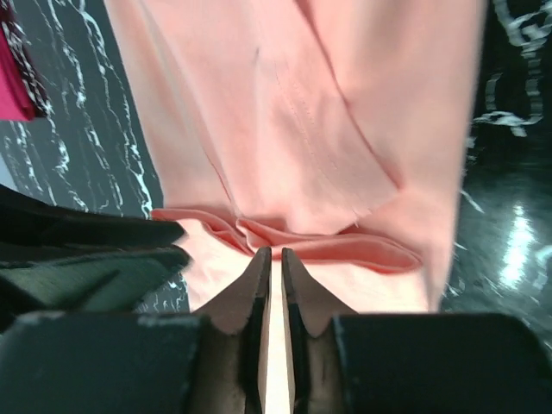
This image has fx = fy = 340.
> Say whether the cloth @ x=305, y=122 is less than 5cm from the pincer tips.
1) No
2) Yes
1
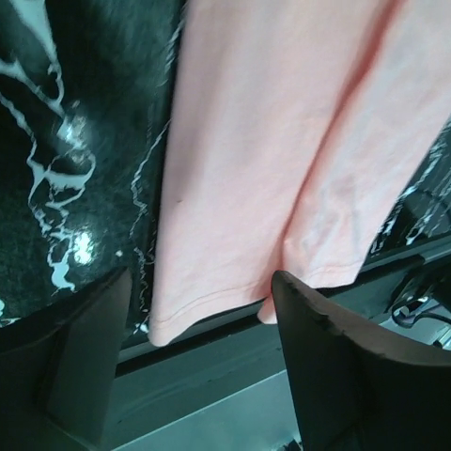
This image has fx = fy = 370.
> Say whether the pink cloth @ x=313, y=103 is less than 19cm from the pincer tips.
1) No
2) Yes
2
